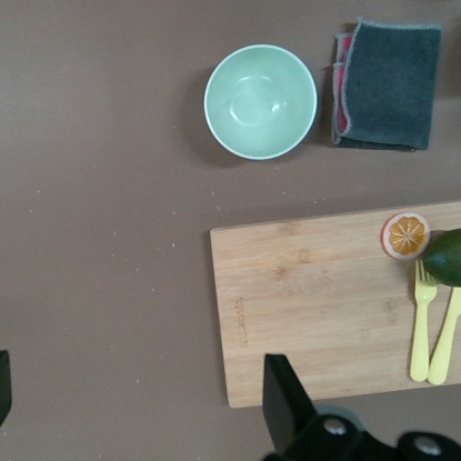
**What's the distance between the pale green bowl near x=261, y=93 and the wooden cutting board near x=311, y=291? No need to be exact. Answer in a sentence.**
Taking depth into account, the pale green bowl near x=261, y=93 and the wooden cutting board near x=311, y=291 are 25 cm apart.

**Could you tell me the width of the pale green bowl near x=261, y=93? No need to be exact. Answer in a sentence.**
A gripper closing on the pale green bowl near x=261, y=93 needs an opening of about 12 cm.

